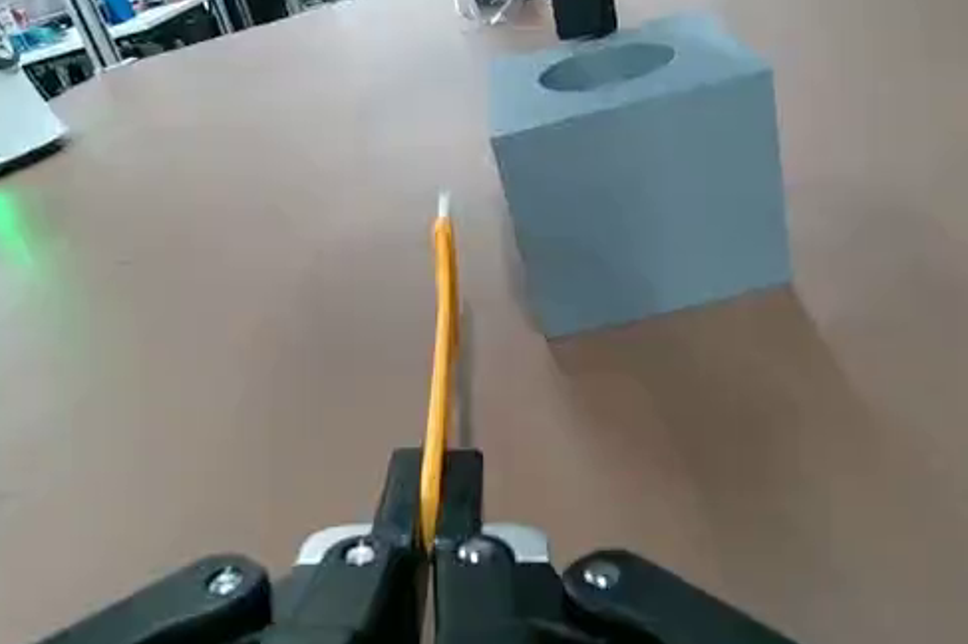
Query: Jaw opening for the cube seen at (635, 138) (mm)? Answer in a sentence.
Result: The breadth of the cube seen at (635, 138) is about 88 mm.
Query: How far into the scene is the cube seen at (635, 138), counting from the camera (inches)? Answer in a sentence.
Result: The distance between the lens and the cube seen at (635, 138) is 9.5 in.
